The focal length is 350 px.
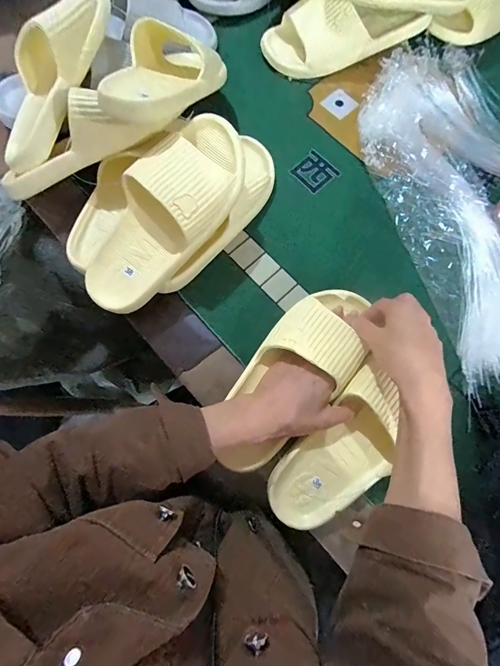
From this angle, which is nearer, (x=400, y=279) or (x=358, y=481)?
(x=358, y=481)

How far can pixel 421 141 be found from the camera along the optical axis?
1.536ft

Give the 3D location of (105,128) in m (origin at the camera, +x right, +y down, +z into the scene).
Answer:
(-0.174, -0.246, 0.423)

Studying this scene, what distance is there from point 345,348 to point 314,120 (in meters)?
0.37

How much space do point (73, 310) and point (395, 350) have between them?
0.59 metres

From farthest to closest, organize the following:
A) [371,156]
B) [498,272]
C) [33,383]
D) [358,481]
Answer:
[33,383], [371,156], [498,272], [358,481]

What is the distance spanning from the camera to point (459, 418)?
413 millimetres

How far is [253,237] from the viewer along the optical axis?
0.47 meters

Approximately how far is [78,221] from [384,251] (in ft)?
1.33

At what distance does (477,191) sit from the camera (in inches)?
18.39

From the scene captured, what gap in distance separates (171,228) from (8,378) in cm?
34.0

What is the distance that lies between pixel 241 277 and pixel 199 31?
424mm

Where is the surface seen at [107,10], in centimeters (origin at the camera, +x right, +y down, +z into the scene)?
(-17.8, -40.4, 43.5)

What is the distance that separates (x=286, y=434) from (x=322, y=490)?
80 millimetres

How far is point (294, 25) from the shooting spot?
0.52 m

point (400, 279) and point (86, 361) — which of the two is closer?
point (400, 279)

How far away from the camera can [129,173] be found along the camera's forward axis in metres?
0.37

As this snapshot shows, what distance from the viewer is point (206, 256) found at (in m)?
0.45

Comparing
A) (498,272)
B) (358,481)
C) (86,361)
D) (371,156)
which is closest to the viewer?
(358,481)

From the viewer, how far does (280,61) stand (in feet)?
1.77

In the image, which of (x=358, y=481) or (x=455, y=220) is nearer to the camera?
(x=358, y=481)

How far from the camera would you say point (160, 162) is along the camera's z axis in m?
0.37

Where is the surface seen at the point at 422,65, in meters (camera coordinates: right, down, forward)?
(0.272, -0.421, 0.535)
